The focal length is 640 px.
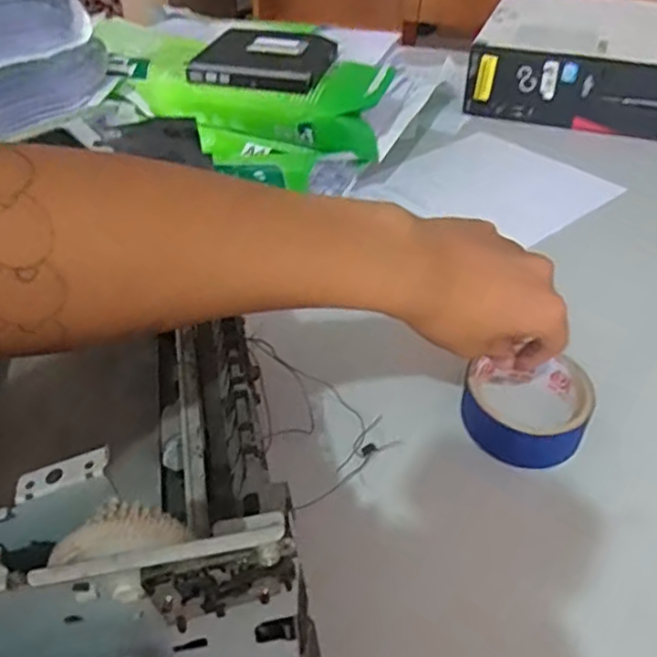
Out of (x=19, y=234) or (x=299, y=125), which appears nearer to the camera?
(x=19, y=234)

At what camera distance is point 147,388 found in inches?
16.91

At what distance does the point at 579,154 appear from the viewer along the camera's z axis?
32.00 inches

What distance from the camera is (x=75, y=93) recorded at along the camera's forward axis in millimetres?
678

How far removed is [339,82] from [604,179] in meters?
0.34

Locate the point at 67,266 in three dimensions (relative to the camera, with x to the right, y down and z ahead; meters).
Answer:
(-0.081, -0.019, 0.199)

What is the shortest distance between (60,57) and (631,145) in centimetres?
67.8

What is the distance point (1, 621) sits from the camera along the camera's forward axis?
0.17 m

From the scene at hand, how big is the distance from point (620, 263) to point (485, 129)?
0.33 meters

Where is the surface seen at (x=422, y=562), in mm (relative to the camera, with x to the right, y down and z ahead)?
(56, 139, 383)

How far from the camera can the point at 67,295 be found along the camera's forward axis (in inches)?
7.95

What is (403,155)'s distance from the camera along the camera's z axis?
805 mm

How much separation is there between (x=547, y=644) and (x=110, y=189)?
32.1cm

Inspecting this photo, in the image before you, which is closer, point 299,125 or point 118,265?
point 118,265

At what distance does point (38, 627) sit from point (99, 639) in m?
0.02

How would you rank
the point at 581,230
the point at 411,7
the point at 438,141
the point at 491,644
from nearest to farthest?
the point at 491,644 < the point at 581,230 < the point at 438,141 < the point at 411,7

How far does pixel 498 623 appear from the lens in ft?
1.18

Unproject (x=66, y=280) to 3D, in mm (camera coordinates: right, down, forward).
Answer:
(-81, -15, 200)

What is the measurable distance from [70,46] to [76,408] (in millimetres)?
407

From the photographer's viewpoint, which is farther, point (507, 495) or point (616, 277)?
point (616, 277)

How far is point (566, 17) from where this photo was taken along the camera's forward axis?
0.97 metres

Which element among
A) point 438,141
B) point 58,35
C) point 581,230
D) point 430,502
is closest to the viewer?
point 430,502

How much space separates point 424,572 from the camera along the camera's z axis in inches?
14.90
